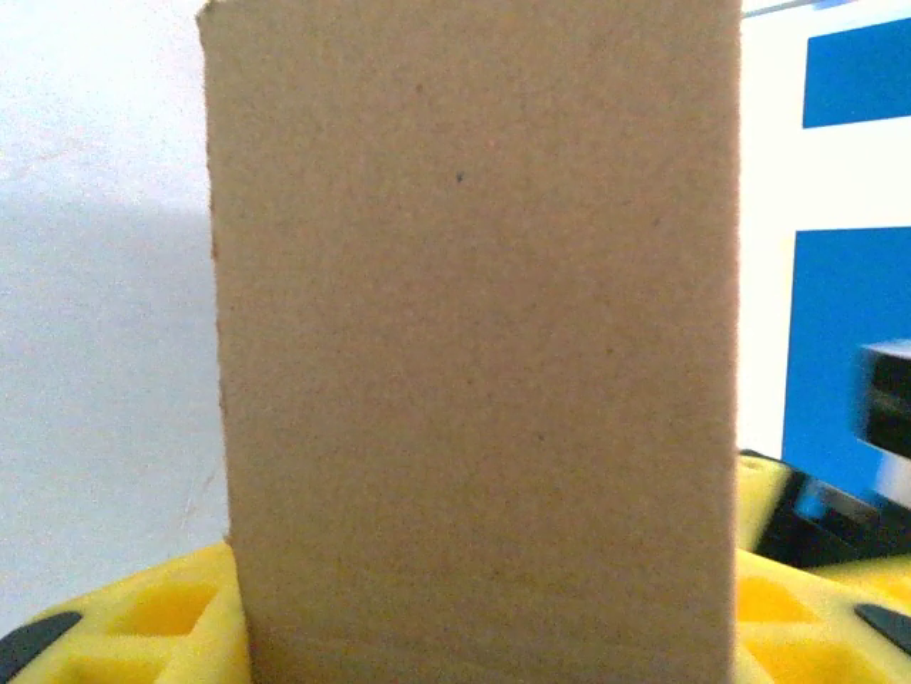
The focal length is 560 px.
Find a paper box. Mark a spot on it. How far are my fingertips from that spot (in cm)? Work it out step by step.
Where the fingertips would meet: pixel (465, 549), depth ≈ 9.4 cm
Paper box: pixel (476, 213), depth ≈ 5.8 cm
Ahead = object depth − fingertip depth = 5.8 − 9.4 = -3.6 cm
Right of the fingertips ≈ 0.0 cm
Down from the fingertips ≈ -4.8 cm
Total distance = √(ahead² + right² + down²) = √((-3.6)² + 0.0² + (-4.8)²) = 6.0 cm
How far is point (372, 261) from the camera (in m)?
0.061
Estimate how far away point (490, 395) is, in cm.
6.0
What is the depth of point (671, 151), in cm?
5.2
